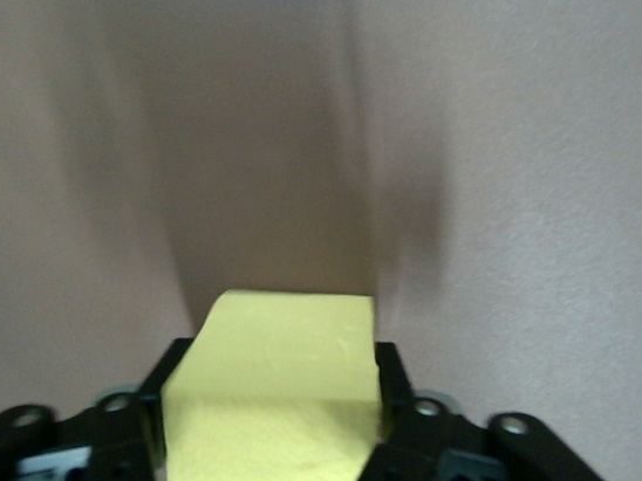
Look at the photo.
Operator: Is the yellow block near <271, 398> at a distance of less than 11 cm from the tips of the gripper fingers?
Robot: Yes.
